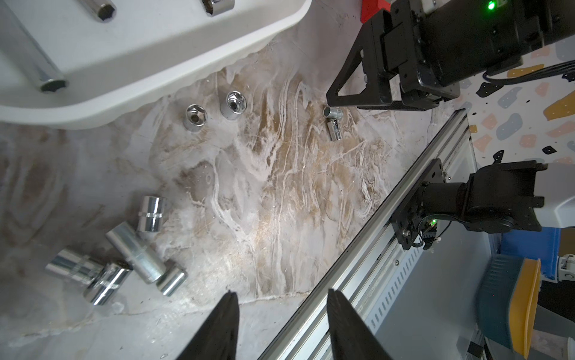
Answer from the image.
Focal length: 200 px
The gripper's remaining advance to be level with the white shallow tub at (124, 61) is 11.5 centimetres.
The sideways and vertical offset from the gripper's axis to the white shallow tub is 12.1 centimetres to the left and 9.8 centimetres up.
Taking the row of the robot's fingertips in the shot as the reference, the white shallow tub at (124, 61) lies above it.
